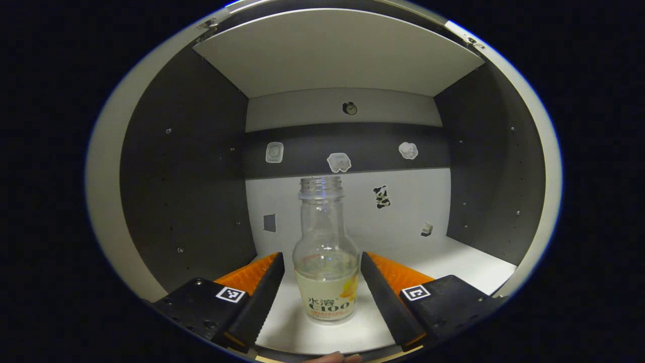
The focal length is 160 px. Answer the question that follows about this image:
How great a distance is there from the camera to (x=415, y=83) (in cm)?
25.5

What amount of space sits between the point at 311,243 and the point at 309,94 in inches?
13.27

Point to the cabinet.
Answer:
[181, 166]

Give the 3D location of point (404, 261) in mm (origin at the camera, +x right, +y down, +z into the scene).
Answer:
(170, 181, 263)

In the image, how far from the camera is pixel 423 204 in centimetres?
30.0

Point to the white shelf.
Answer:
(453, 262)

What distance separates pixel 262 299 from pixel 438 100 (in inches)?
20.50

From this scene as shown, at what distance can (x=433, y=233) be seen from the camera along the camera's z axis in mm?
302

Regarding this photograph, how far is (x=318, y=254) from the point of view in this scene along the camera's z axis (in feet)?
0.430

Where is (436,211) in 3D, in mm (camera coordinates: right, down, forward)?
(264, 72, 300)

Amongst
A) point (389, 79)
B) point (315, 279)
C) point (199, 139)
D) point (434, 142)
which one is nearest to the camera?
point (315, 279)

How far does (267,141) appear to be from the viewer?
0.309 meters

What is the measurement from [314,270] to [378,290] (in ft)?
0.198

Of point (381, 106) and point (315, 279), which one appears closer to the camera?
point (315, 279)

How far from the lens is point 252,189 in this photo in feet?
1.035

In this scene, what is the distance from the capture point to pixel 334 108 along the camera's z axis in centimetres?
30.5

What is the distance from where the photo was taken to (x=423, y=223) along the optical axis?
0.988 ft

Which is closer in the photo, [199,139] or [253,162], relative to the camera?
[199,139]
